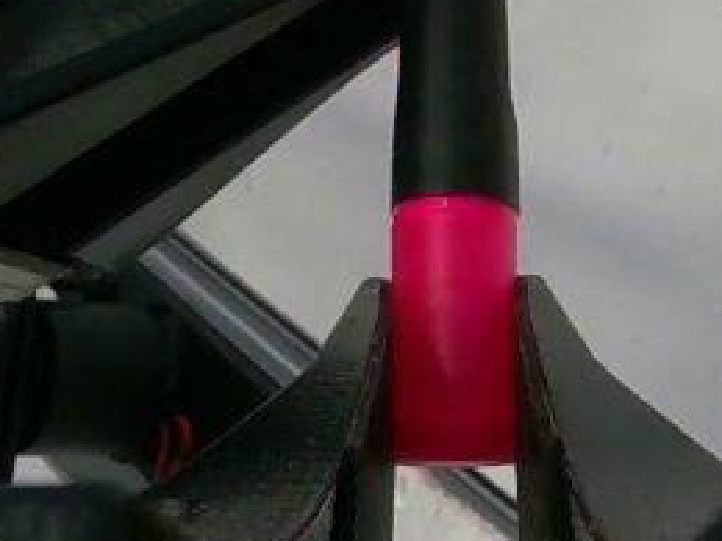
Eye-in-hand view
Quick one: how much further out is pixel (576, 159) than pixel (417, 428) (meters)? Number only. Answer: 0.242
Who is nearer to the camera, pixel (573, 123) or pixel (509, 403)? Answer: pixel (509, 403)
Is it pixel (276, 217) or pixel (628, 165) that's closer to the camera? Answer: pixel (628, 165)
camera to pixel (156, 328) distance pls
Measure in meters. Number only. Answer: 0.467
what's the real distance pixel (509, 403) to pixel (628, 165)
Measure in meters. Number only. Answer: 0.236
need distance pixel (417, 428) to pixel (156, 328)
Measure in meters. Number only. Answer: 0.380
